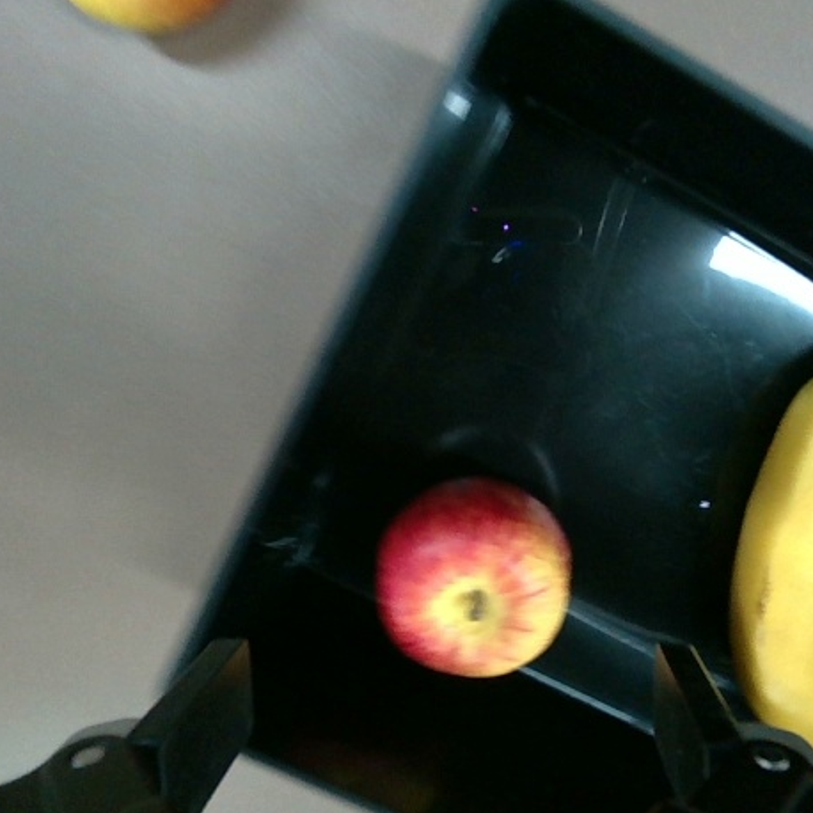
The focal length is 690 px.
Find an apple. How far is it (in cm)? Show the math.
Location: (474, 577)
Edge pixels: (377, 577), (568, 577)
Apparent size = 568 - 377 = 191 px
Real size ~ 6.9 cm
Depth = focal length * real size / apparent size = 690 * 6.9 / 191 = 24.9 cm
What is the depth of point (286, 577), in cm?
30.2
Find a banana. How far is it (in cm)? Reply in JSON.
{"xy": [806, 538], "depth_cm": 26.0}
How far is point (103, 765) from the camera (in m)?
0.10
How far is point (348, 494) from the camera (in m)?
0.31
